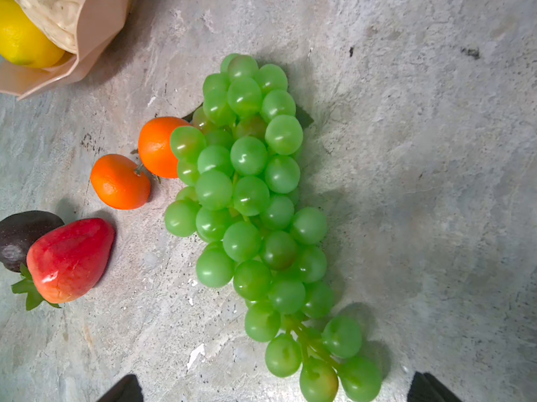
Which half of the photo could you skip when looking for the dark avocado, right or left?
Right

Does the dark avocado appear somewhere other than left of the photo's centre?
No

